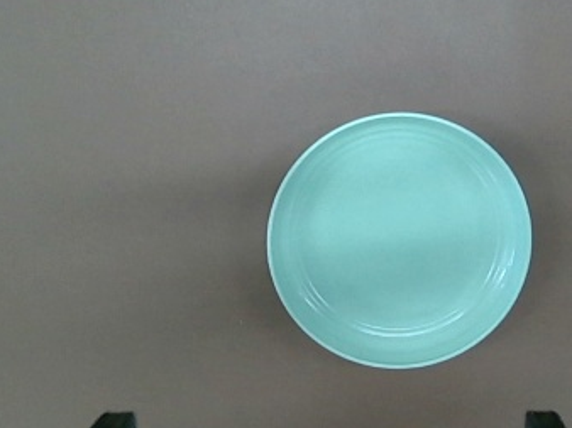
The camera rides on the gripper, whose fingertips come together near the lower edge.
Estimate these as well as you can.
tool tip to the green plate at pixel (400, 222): 343 mm
